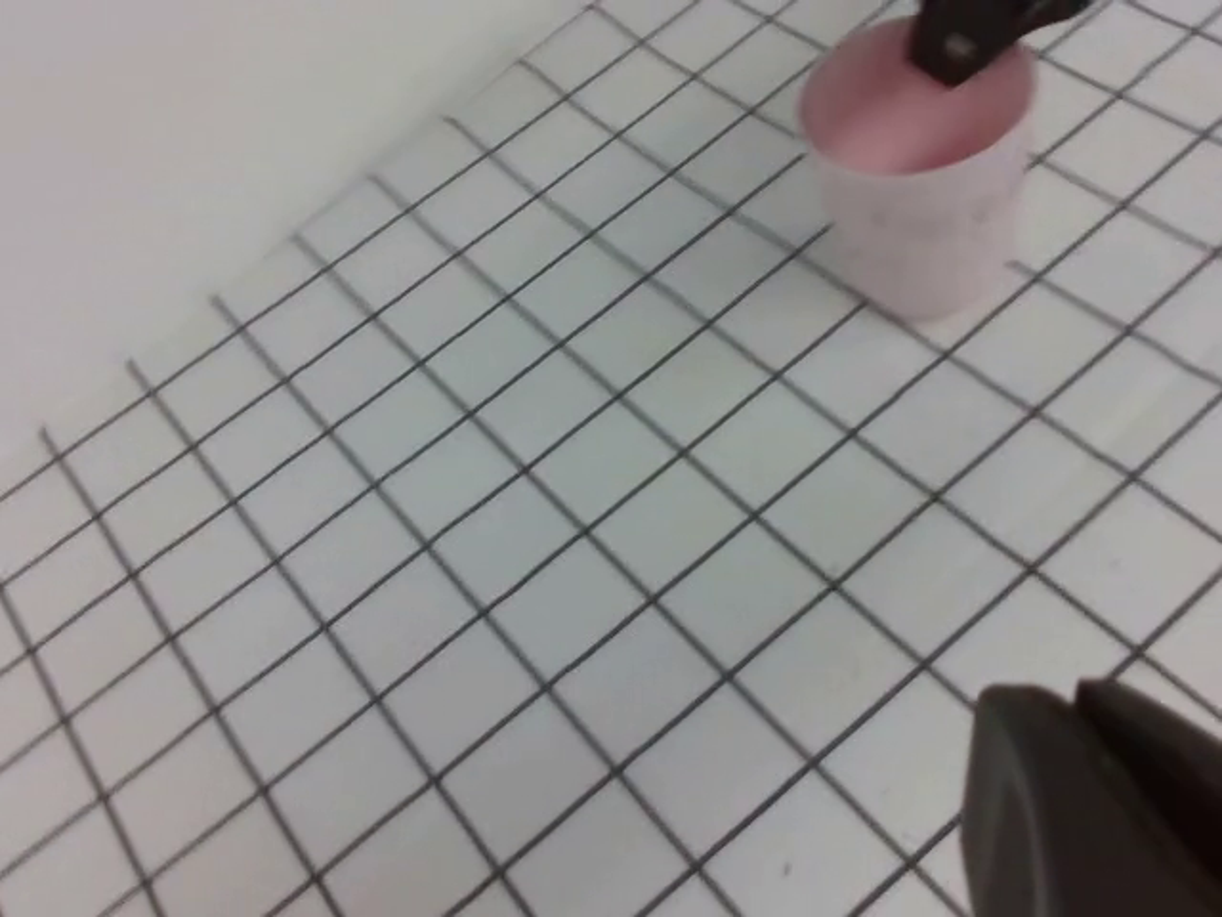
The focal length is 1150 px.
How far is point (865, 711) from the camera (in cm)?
40.1
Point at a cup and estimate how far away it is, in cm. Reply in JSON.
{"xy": [919, 157], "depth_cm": 43.5}
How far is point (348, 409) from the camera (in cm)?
54.3
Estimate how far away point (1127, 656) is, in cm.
39.2
